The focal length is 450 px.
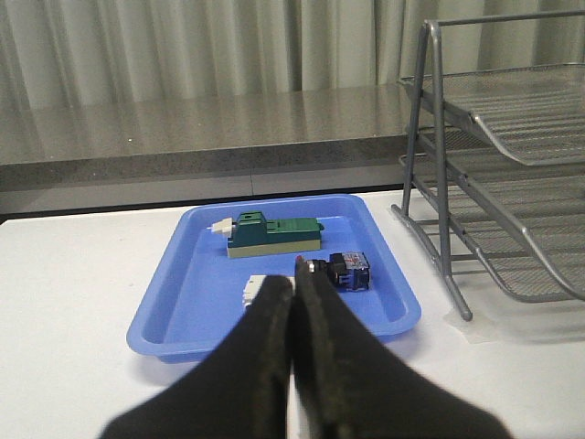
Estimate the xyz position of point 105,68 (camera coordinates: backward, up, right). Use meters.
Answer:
(-1.218, 0.353, -0.506)

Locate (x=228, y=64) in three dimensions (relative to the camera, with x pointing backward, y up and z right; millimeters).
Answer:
(-1181, 354, -171)

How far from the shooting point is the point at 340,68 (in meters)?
1.179

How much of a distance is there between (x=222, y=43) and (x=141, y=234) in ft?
2.209

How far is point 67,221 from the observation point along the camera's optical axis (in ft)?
2.393

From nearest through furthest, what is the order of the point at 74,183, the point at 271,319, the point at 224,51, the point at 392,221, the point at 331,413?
the point at 331,413 → the point at 271,319 → the point at 392,221 → the point at 74,183 → the point at 224,51

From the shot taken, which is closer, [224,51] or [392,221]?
[392,221]

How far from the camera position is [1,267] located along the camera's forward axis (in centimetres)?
60.0

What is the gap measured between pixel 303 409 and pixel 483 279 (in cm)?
45.3

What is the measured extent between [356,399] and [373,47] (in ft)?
3.974

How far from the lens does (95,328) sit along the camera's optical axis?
1.515 ft

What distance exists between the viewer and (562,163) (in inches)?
14.02

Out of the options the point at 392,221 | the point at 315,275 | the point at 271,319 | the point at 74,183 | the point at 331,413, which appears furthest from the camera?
the point at 74,183

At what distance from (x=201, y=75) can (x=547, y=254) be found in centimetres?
106.0

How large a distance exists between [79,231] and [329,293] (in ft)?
2.210

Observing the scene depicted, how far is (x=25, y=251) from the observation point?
2.094ft

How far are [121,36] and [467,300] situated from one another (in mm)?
1067

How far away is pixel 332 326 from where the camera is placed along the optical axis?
88mm

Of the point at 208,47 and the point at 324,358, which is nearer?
the point at 324,358

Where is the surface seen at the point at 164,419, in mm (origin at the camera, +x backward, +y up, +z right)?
(-62, -30, -18)

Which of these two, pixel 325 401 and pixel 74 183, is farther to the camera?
pixel 74 183

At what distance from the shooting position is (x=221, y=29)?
3.762 feet

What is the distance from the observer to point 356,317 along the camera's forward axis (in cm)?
9.2
